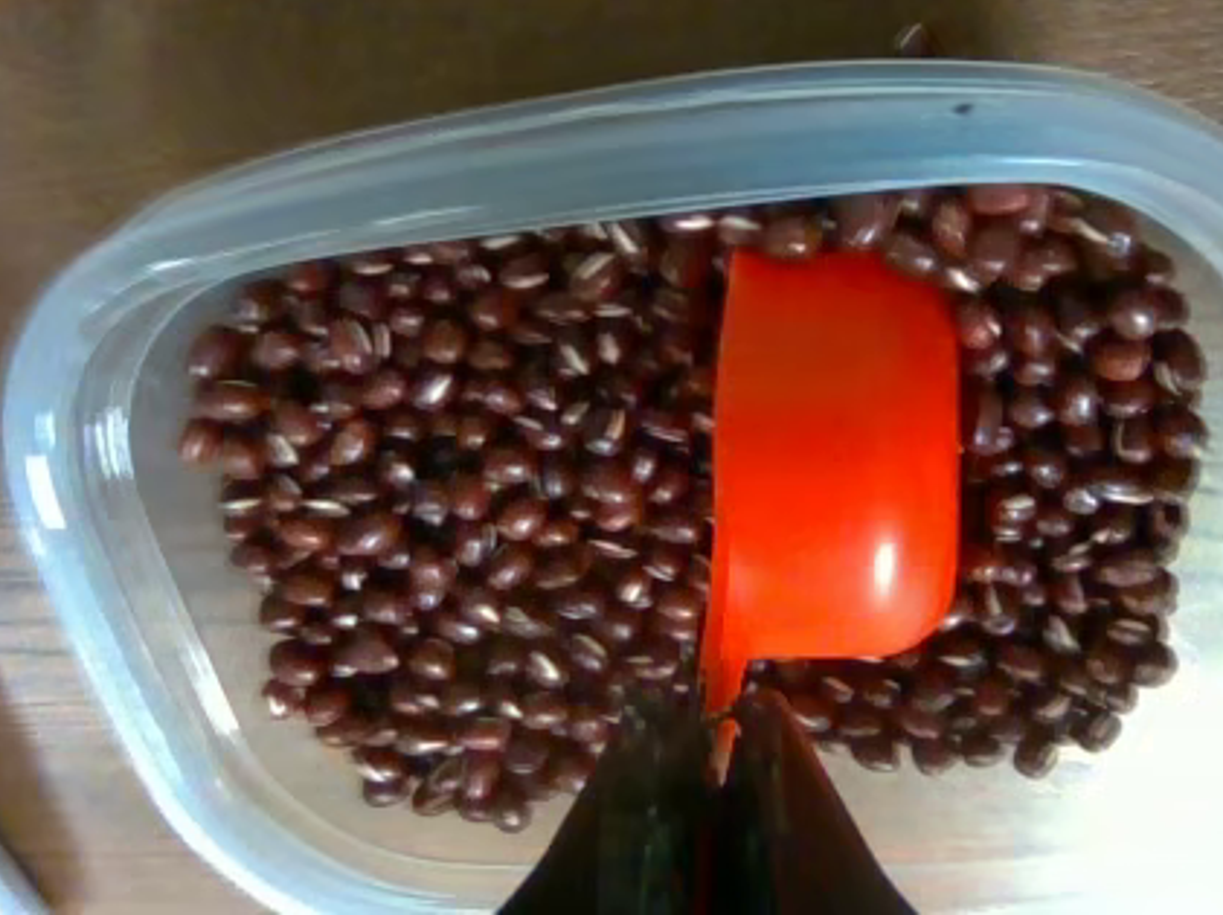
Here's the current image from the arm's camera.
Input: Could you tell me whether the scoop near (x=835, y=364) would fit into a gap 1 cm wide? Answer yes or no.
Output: no
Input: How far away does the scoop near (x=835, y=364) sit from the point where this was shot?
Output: 10.6 cm
